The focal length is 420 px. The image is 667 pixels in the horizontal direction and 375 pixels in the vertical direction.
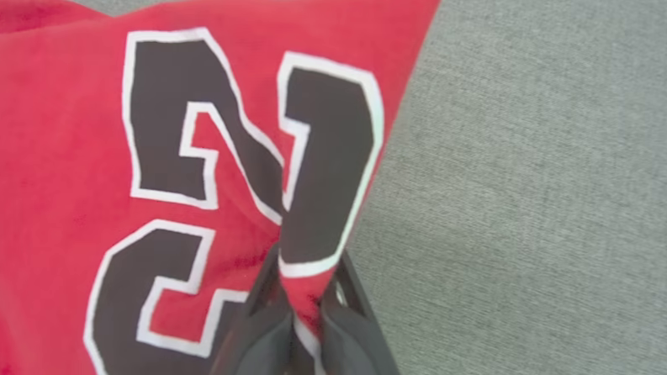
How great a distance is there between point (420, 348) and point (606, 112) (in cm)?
13.6

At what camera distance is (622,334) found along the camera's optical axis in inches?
6.71

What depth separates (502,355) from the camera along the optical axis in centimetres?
16.4

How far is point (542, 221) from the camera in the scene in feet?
0.587

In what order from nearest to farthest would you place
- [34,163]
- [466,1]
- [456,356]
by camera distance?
1. [34,163]
2. [456,356]
3. [466,1]

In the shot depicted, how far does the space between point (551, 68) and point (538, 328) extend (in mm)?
117

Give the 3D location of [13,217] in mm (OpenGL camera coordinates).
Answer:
(-96, -9, -116)

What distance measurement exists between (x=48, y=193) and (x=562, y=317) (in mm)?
191

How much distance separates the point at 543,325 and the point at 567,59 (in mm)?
123

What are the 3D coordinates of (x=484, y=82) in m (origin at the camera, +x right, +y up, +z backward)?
(0.067, 0.047, -0.195)

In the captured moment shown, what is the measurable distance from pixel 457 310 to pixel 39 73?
0.558 ft

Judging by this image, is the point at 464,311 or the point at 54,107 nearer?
the point at 54,107

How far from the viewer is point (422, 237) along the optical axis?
173 millimetres

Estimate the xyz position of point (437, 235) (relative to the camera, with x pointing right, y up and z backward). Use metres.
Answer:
(0.043, -0.020, -0.173)

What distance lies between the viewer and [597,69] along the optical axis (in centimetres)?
20.3

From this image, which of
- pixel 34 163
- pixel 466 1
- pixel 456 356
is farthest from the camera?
pixel 466 1

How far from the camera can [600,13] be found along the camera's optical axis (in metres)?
0.214

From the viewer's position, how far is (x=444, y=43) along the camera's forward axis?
199 millimetres

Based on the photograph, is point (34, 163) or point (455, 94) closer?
point (34, 163)

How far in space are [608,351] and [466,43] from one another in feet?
0.474

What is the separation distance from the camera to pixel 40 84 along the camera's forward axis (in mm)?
123

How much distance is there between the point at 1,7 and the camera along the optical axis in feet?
0.500
